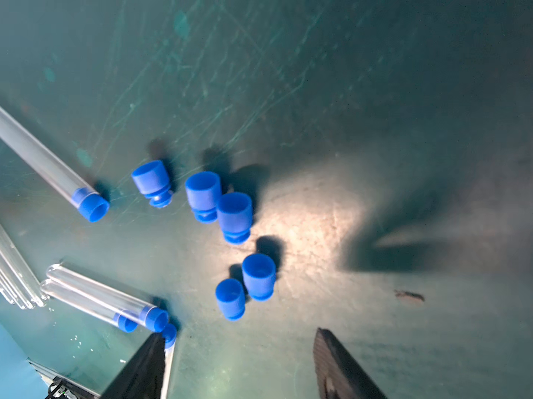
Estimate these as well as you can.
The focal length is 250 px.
The blue stopper seen at <151, 179>, left of the hand or right of it?
Left.
How far from the camera would you say the blue stopper seen at <151, 179> is?
Around 0.119 metres.
Quick one: in the hand's frame, is the blue stopper seen at <151, 179> up or down from the tool line, and how far?
0.046 metres up.
